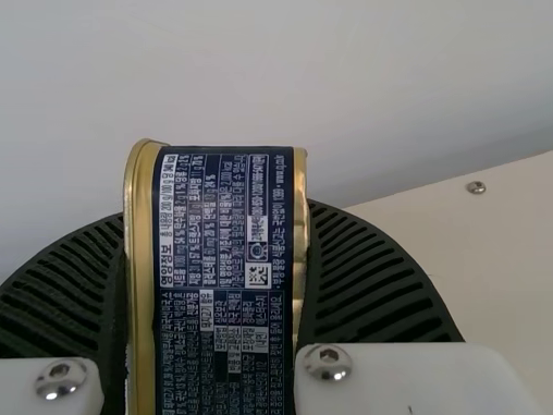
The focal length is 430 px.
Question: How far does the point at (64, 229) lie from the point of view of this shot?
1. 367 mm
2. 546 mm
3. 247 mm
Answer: 1. 367 mm

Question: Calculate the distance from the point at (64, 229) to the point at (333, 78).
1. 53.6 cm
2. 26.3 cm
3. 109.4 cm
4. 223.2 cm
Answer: 2. 26.3 cm

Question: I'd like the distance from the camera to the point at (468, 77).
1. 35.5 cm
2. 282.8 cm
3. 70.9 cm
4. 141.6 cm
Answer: 1. 35.5 cm

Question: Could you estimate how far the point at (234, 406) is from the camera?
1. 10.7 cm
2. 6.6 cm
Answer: 1. 10.7 cm

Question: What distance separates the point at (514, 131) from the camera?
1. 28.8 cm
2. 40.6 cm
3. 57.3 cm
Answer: 2. 40.6 cm

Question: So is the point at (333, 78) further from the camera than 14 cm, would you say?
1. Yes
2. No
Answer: 1. Yes

